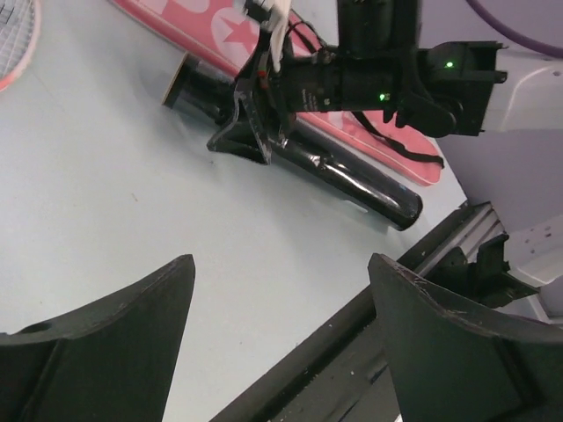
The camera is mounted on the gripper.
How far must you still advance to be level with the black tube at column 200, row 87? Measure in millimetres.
Still 280 millimetres.
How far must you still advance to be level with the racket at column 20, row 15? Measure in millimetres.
Still 306 millimetres.
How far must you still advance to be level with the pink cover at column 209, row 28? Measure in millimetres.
Still 413 millimetres.
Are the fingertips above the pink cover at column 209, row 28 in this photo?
No.
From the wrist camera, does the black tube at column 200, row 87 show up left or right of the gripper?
Easy: left.
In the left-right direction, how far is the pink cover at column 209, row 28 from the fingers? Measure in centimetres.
Probably 9.9 centimetres left.
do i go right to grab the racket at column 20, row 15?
No.
